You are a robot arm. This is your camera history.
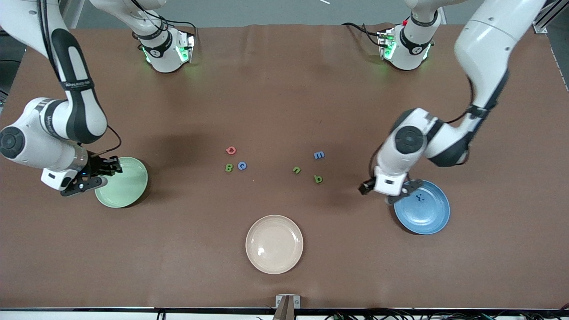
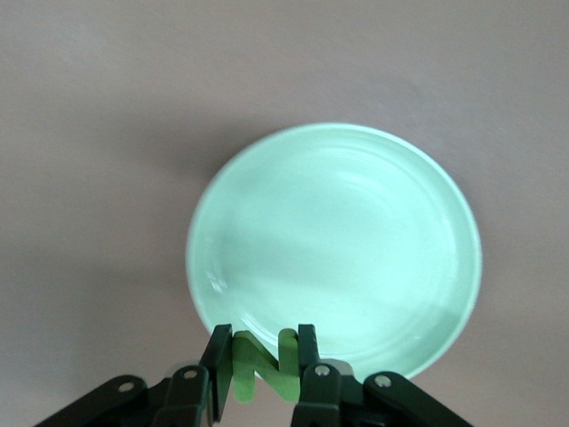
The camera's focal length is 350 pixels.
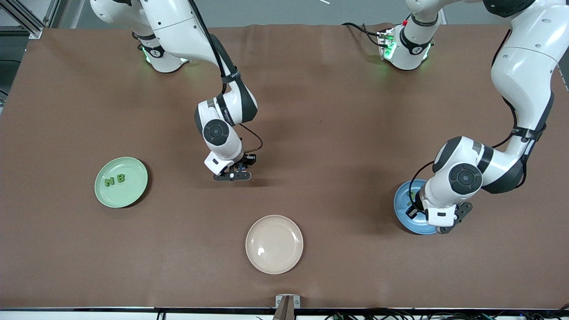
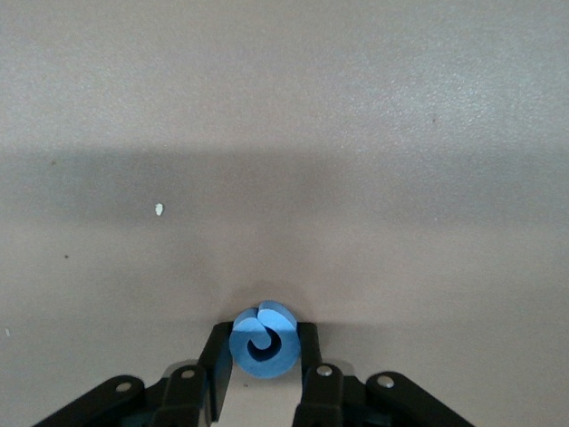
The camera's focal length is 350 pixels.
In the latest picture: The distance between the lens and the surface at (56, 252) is 15.4cm.
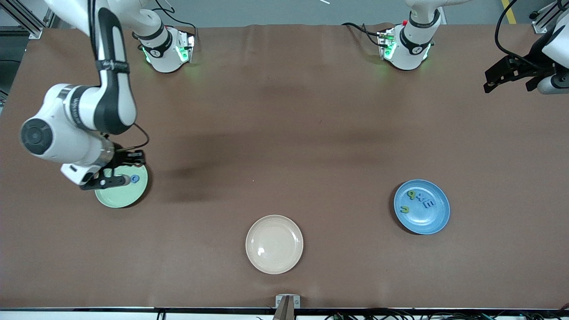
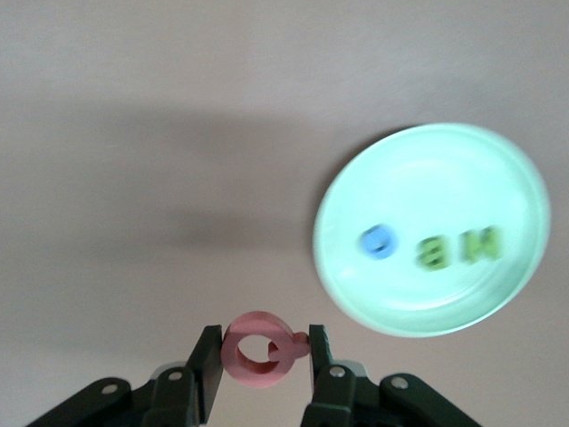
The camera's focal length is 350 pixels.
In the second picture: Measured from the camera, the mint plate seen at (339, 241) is 25.6cm away.
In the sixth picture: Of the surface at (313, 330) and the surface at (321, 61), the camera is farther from the surface at (321, 61).
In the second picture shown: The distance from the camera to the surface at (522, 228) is 24.5cm.
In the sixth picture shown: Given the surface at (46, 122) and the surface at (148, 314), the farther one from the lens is the surface at (148, 314).
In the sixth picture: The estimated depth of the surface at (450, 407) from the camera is 9.5cm.
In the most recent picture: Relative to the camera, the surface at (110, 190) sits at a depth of 33.5cm.
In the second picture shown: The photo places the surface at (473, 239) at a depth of 22.7cm.
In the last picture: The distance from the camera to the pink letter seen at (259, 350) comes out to 37.8cm.
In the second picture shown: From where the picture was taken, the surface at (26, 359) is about 31.0cm away.
